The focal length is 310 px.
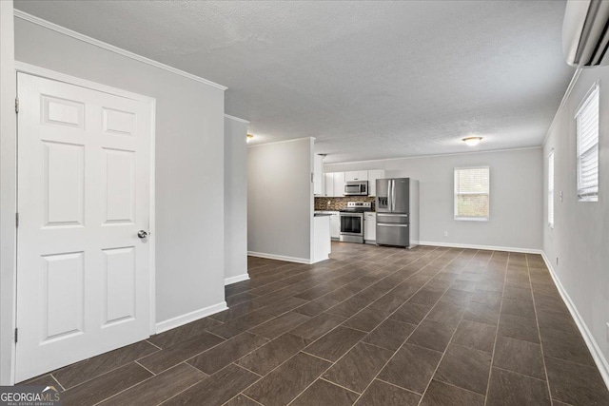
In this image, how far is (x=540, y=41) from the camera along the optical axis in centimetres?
239

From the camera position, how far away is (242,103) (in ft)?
12.7

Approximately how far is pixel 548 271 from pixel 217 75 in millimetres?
5918

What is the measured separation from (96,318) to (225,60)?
7.79 feet

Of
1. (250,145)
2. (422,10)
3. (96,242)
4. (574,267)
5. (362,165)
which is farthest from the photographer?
(362,165)

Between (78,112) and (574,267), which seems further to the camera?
(574,267)

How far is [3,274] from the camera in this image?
117 centimetres

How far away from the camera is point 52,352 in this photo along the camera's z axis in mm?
2170

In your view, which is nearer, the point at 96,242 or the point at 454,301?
the point at 96,242

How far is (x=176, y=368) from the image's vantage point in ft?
7.13

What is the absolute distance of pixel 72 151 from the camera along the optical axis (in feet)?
7.48

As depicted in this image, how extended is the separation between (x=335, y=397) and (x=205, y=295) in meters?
1.83

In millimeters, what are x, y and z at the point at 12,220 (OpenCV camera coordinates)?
(-1160, 68, 1220)

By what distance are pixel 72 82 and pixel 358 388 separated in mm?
2939

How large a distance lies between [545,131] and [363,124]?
10.9 feet

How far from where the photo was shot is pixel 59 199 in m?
2.22

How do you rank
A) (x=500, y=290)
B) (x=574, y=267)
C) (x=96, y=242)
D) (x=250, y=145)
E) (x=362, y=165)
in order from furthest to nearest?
(x=362, y=165)
(x=250, y=145)
(x=500, y=290)
(x=574, y=267)
(x=96, y=242)

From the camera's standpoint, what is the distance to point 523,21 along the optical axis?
2139 millimetres

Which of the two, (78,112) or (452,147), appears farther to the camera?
(452,147)

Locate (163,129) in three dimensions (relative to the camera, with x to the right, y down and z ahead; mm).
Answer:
(-1301, -675, 2824)

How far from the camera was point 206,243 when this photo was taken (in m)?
3.19

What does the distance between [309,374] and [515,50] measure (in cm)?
302

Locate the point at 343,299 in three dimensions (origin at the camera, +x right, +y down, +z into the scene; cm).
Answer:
(46, 117, 370)
